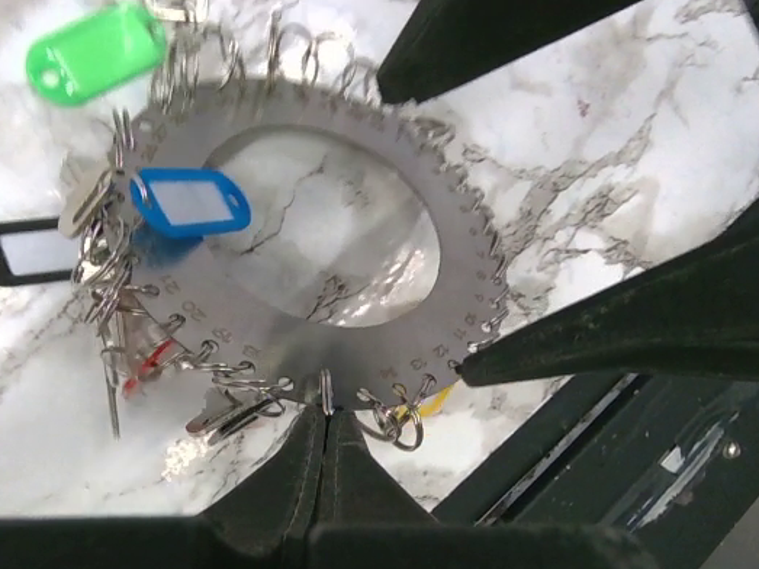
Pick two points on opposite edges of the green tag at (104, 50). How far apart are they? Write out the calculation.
Physical size ≈ 5.1 cm
Endpoints: (29, 85), (161, 24)
Apparent size = √((161 - 29)² + (85 - 24)²) = 145 px
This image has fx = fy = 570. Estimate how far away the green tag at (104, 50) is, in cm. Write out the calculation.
Distance from the camera = focal length × physical size / apparent size = 570 × 5.1 / 145 = 20.0 cm
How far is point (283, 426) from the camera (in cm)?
23.9
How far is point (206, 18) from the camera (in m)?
0.21
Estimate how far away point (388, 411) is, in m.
0.16
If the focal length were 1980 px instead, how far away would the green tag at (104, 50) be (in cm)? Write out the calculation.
Distance from the camera = focal length × physical size / apparent size = 1980 × 5.1 / 145 = 69.6 cm
